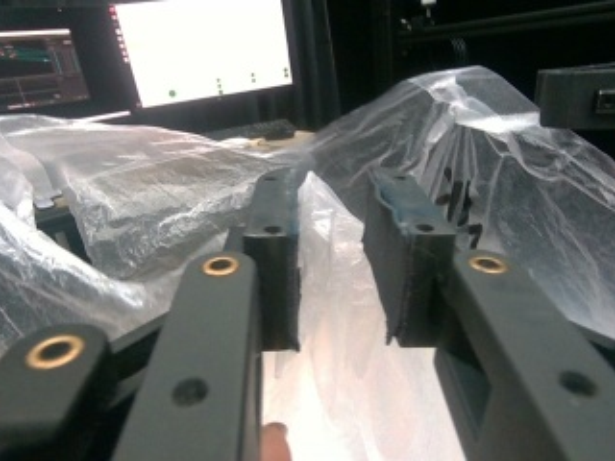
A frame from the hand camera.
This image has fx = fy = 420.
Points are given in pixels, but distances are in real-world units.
How far is it from the point at (423, 312) over to the point at (141, 18)? Roughly is fine. about 154 centimeters
Which of the two, the point at (141, 18) or the point at (421, 277), is further from the camera? the point at (141, 18)
what is distance of the point at (423, 312) to the camera
Roughly is fine. about 9 centimeters
Please tell me the depth of the point at (406, 22) as seen from the camera. Roughly is fine. about 128 centimeters
Estimate how far from the lens the point at (20, 100) is. Roughly is fine. about 123 centimeters
Give the depth of the point at (425, 68) relative to the camera. Roughly is fine. about 132 centimeters
Please give distance of the point at (81, 20) from the point at (425, 68). Roughly is fine. about 108 centimeters
Depth to the point at (81, 20), please. Roughly is fine. about 127 centimeters
